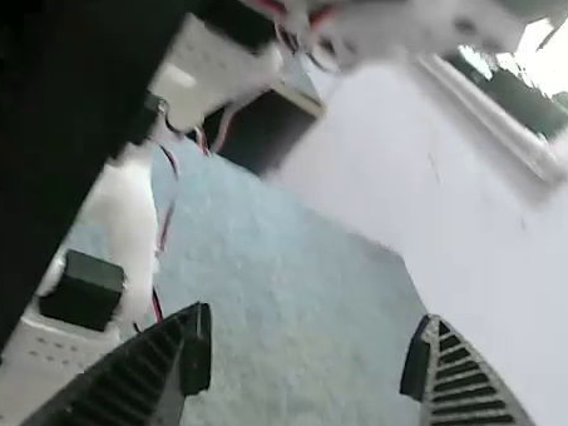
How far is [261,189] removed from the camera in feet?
2.664

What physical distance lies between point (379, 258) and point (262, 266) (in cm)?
30.4

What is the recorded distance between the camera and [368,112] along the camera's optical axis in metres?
1.247

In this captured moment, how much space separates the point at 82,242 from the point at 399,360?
0.402 metres

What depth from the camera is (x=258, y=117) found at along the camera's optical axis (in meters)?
1.582

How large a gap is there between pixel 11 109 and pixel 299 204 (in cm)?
75.1

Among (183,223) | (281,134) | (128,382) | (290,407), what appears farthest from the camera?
(281,134)

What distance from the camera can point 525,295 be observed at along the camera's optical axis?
28.53 inches

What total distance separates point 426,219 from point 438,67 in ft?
1.031

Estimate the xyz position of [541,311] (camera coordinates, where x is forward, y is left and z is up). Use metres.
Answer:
(0.698, -0.308, -0.118)

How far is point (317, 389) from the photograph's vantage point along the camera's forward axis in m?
0.537

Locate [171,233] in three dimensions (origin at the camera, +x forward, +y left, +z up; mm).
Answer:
(581, 117, -22)

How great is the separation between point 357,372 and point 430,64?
697 millimetres

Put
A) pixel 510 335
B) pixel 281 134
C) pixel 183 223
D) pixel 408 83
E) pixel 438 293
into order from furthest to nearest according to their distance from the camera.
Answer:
pixel 281 134 → pixel 408 83 → pixel 438 293 → pixel 510 335 → pixel 183 223

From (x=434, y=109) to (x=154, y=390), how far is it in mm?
1014

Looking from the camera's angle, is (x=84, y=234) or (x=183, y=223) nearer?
(x=84, y=234)

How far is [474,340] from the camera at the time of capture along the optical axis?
0.760 meters

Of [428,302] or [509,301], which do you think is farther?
[428,302]

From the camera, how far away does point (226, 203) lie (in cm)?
71.1

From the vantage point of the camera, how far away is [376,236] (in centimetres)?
103.3

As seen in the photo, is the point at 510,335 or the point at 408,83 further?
the point at 408,83

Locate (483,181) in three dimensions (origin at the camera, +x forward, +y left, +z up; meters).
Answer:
(0.866, -0.299, 0.048)

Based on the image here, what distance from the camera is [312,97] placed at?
1440 millimetres
